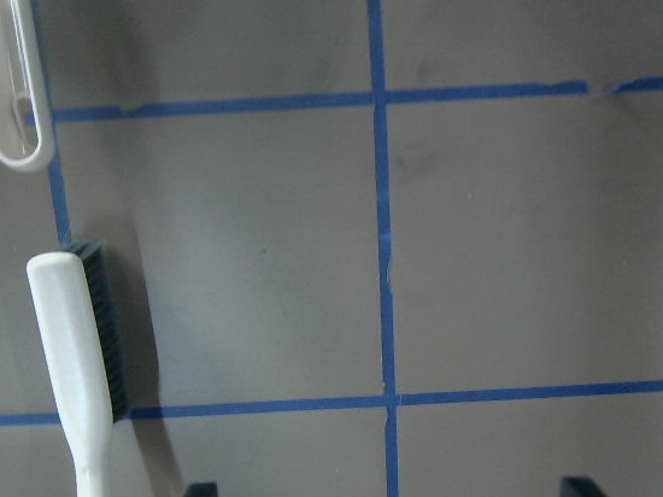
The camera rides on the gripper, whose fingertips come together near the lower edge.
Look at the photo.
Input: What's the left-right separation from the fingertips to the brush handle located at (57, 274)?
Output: I'd say 206 millimetres to the left.
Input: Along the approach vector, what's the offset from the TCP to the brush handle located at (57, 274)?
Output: Approx. 220 millimetres.
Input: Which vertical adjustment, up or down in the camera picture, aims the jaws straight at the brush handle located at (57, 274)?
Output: Up.
